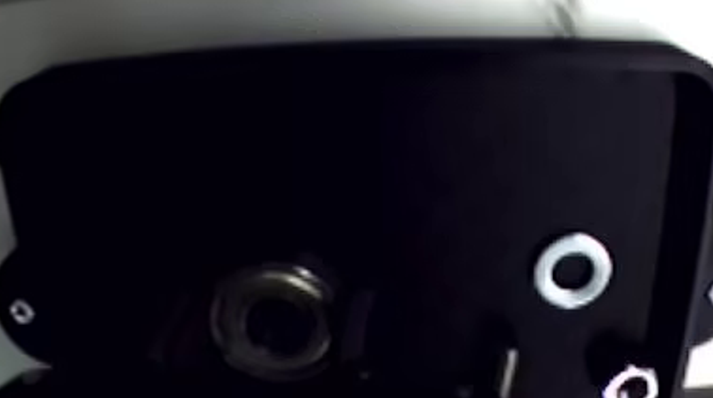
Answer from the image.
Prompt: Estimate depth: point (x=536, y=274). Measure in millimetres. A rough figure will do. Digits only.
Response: 205

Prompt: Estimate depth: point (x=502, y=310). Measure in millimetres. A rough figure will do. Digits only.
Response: 212

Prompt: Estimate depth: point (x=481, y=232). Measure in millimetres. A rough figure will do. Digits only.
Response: 203

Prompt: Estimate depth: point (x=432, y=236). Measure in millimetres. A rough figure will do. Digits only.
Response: 203

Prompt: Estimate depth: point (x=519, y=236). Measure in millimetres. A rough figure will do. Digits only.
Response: 203

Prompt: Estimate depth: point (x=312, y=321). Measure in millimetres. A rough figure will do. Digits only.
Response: 175

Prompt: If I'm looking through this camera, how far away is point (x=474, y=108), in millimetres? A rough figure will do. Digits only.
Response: 190

